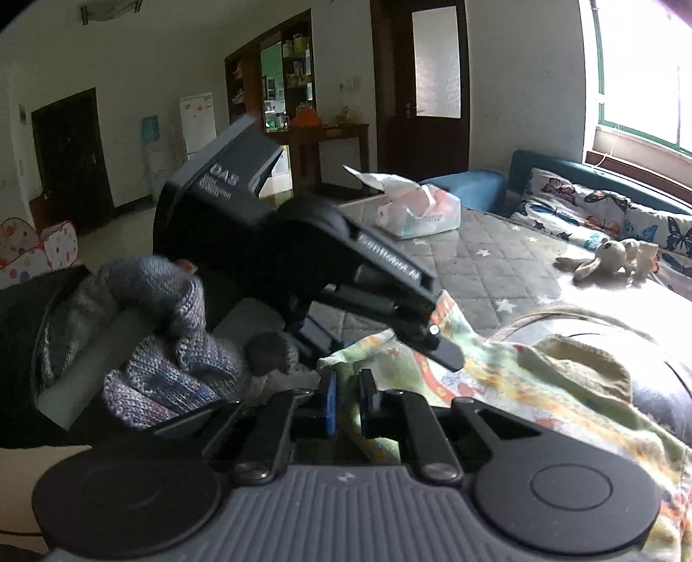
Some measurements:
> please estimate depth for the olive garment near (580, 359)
The camera is 234 mm from the olive garment near (580, 359).
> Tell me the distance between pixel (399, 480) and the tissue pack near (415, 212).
Close to 468 mm.
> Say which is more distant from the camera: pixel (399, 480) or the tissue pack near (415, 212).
the tissue pack near (415, 212)
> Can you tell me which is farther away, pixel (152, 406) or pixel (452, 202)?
Pixel (452, 202) is the more distant one.
